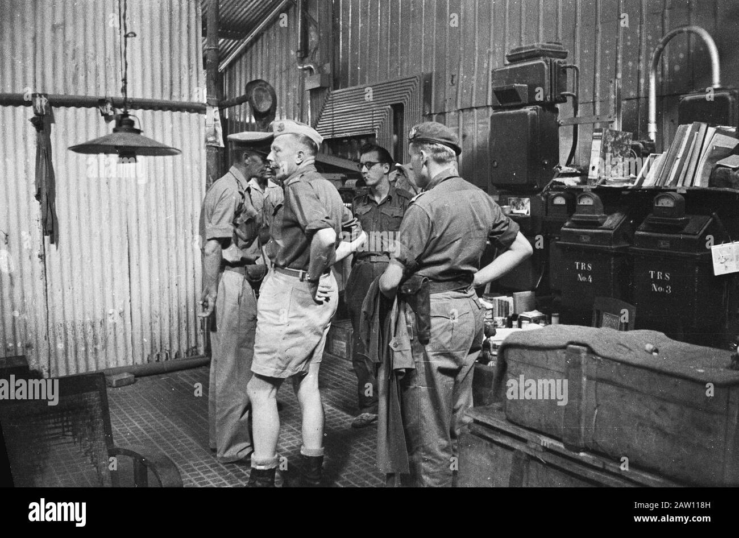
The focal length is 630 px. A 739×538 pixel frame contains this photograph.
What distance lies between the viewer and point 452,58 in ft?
20.5

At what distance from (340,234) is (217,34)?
3642 mm

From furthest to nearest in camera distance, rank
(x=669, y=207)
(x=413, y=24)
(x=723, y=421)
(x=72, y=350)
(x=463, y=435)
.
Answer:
1. (x=413, y=24)
2. (x=72, y=350)
3. (x=669, y=207)
4. (x=463, y=435)
5. (x=723, y=421)

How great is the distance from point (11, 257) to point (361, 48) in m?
4.39

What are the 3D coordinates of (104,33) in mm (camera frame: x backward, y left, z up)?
(-5633, 2357, 2094)

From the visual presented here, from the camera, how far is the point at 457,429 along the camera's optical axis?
3.24 m

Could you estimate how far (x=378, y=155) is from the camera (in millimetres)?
5008

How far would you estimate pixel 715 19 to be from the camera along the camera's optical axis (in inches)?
163

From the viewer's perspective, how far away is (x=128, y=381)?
561cm

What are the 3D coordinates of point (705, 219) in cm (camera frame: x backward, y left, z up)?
(-356, -189, 28)

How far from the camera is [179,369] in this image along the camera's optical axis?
19.7 feet

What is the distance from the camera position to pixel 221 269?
416 centimetres

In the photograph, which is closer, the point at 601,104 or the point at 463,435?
the point at 463,435

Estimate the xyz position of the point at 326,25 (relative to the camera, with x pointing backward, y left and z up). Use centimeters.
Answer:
(-779, 53, 298)

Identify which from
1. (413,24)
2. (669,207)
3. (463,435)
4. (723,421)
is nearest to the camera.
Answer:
(723,421)

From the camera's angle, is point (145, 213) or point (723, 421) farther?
point (145, 213)

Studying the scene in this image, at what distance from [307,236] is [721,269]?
7.51 feet

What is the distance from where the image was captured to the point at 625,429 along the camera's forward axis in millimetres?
2037

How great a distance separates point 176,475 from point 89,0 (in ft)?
15.4

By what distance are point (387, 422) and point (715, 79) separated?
2873 mm

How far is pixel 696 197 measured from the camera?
368 cm

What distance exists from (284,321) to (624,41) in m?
3.30
